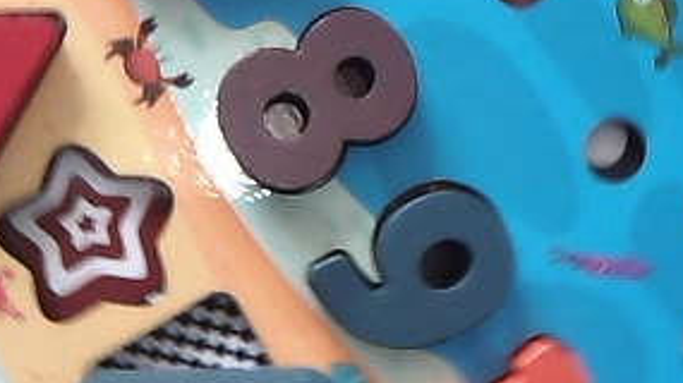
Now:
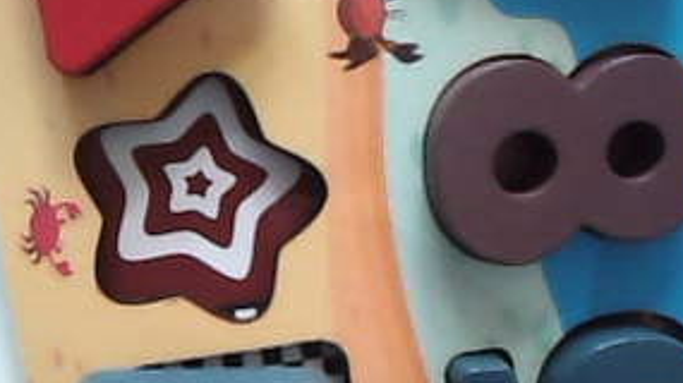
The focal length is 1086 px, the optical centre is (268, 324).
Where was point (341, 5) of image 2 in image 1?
[127, 68]
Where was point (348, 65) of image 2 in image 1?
[149, 105]
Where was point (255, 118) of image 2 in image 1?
[105, 164]
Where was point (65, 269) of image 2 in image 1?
[20, 315]
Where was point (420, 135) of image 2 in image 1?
[217, 129]
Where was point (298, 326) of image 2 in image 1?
[193, 291]
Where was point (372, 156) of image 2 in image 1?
[191, 157]
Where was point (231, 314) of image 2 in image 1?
[144, 301]
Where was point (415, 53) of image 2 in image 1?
[189, 79]
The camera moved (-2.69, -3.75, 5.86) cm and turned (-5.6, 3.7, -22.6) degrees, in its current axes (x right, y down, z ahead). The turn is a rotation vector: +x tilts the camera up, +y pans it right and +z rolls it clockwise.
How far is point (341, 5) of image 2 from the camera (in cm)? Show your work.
Match in image 1: (127, 68)
Lens distortion: small
Without the rotation = (127, 68) rotated by (5.6, -3.7, 22.6) degrees = (187, -97)
Shift in x = 187 - 341 = -154 px
Pixels from centre = 187 - 268 = -81 px
Depth = (focal length * move right - pixels from centre * move ahead) / shift = (1086 * (-2.69) - (-81) * 5.86) / (-154) = (-2921.34 - (-474.66)) / (-154) = -2446.68 / (-154) = 15.9 cm
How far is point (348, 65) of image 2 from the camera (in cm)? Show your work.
Match in image 1: (149, 105)
Lens distortion: small
Without the rotation = (149, 105) rotated by (5.6, -3.7, 22.6) degrees = (193, -51)
Shift in x = 193 - 348 = -155 px
Pixels from centre = 193 - 268 = -75 px
Depth = (focal length * move right - pixels from centre * move ahead) / shift = (1086 * (-2.69) - (-75) * 5.86) / (-155) = (-2921.34 - (-439.5)) / (-155) = -2481.84 / (-155) = 16.0 cm
